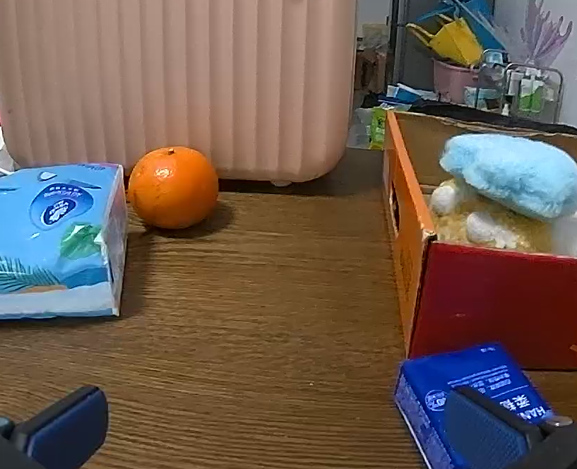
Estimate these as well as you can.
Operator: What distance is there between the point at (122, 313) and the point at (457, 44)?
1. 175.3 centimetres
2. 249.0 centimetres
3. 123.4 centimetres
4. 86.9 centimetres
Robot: 2
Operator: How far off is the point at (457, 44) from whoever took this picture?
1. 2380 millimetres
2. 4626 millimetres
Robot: 1
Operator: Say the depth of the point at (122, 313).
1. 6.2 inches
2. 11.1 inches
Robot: 2
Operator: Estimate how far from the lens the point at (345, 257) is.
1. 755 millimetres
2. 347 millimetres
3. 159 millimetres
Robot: 2
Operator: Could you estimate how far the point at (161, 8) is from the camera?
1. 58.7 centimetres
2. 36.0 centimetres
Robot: 2
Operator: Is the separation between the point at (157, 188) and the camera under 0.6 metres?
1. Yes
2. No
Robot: 1
